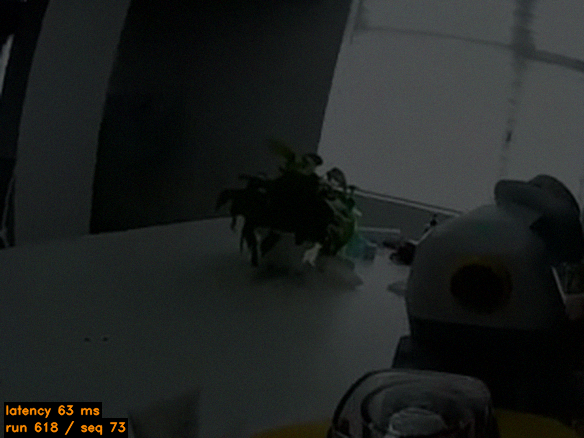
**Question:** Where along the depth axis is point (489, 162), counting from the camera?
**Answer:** Approx. 2.20 m.

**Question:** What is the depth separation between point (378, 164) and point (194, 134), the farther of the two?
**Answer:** Approx. 0.65 m.

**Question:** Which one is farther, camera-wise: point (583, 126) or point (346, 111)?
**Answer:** Point (346, 111).

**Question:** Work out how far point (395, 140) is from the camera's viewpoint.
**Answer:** Approx. 2.49 m.

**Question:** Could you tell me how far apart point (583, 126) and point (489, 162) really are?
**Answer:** Approx. 0.66 m.

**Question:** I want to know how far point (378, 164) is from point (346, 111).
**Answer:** Approx. 0.44 m.

